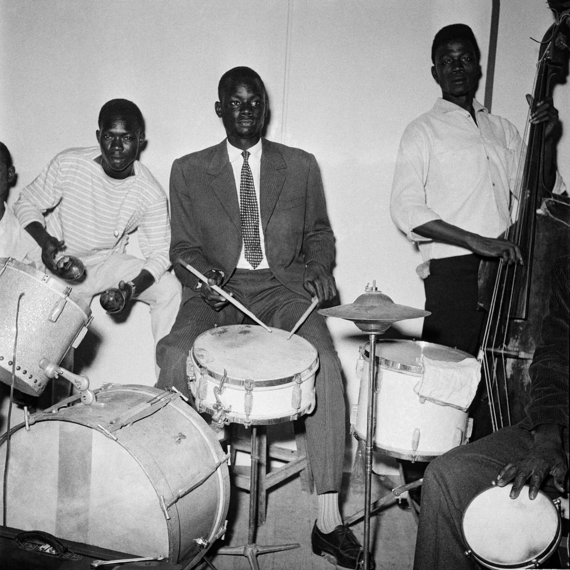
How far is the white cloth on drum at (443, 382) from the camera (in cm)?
267.0
